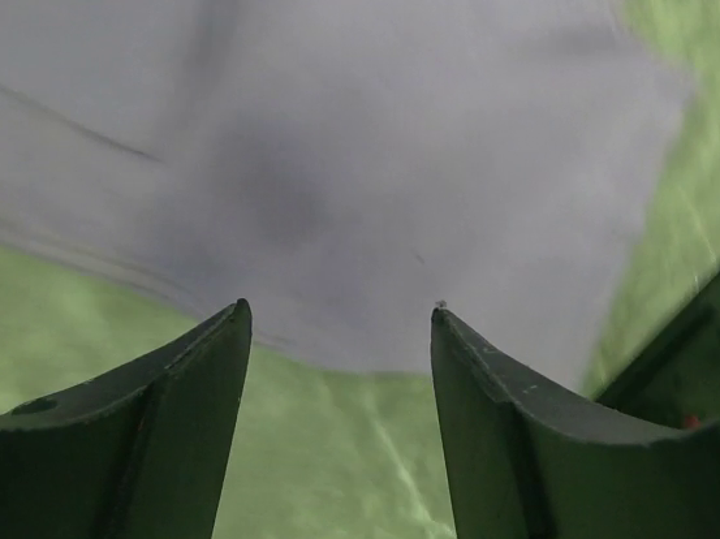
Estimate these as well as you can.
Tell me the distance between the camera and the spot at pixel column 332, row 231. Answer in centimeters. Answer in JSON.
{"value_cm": 23.6}
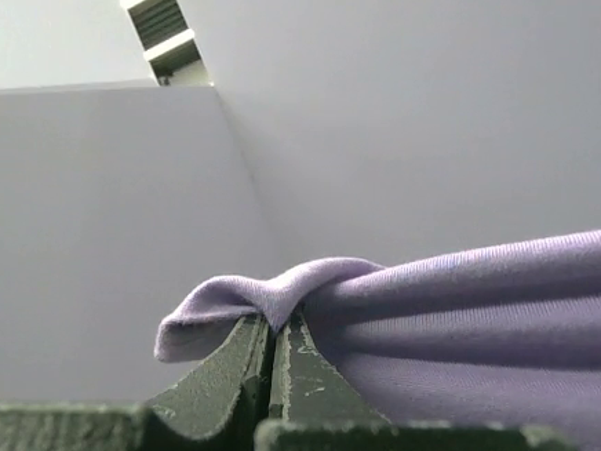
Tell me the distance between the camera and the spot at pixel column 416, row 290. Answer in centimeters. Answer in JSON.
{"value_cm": 14.0}
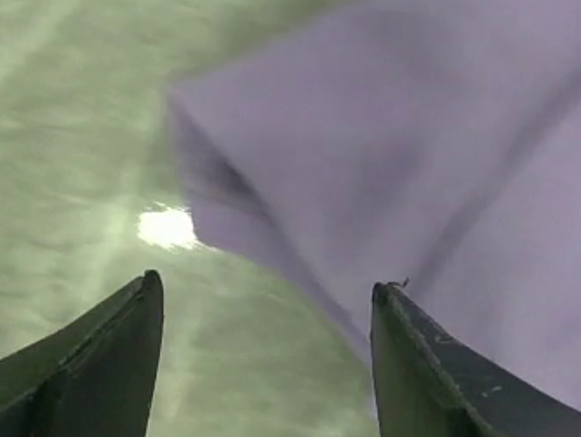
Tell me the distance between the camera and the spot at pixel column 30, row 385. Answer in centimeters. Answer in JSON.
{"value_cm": 8.6}
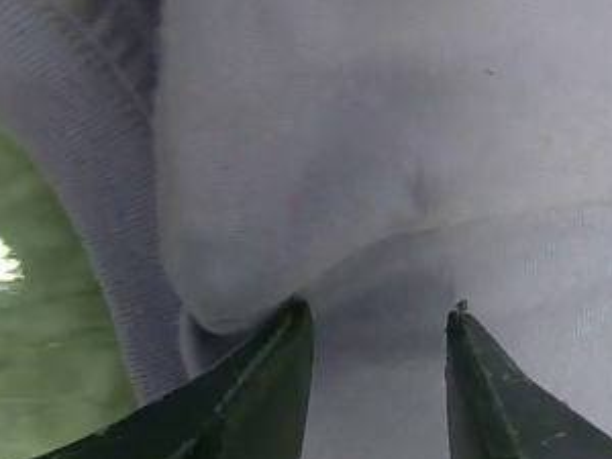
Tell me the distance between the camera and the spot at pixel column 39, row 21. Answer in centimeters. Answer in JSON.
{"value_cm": 12.6}
